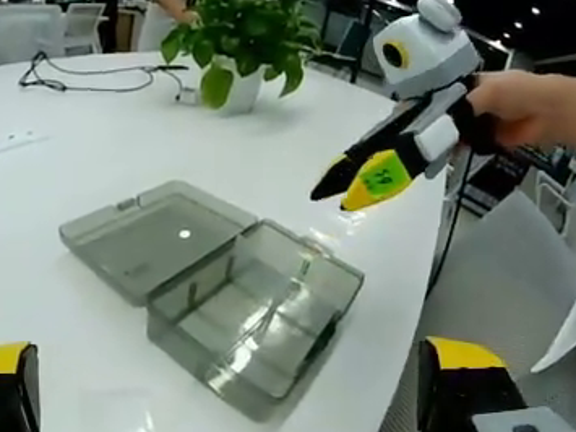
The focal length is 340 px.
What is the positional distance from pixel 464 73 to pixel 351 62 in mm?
2020

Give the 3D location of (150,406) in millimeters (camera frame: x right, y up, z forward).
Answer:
(-86, -131, 192)

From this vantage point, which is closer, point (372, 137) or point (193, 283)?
point (193, 283)

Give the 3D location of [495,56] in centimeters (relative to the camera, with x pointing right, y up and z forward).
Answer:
(334.5, 232.7, 416.4)

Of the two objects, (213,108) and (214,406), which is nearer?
(214,406)

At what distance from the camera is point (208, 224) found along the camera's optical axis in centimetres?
34.1

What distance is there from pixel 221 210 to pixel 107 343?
0.185 meters

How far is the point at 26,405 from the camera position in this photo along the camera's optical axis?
0.062 meters

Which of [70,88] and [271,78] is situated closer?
[70,88]

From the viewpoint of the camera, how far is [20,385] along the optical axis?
62 millimetres

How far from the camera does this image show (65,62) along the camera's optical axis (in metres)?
0.829

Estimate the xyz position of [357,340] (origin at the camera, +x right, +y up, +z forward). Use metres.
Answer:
(0.069, -0.116, 0.304)

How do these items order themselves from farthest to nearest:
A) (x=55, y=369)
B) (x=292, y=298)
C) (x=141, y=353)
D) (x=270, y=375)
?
(x=292, y=298) > (x=270, y=375) > (x=141, y=353) > (x=55, y=369)

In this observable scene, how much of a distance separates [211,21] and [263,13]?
11.3 centimetres

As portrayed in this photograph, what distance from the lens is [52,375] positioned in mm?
176

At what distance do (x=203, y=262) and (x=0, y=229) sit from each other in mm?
219

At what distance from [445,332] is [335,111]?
2.845 feet

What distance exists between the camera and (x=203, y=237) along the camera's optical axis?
1.050ft

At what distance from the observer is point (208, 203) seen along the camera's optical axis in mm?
364

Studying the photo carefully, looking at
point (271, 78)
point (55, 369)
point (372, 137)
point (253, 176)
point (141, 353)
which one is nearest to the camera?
point (55, 369)

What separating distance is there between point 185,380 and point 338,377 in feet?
0.407

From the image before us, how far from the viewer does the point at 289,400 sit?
23.2 cm

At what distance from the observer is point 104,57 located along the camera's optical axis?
3.186ft
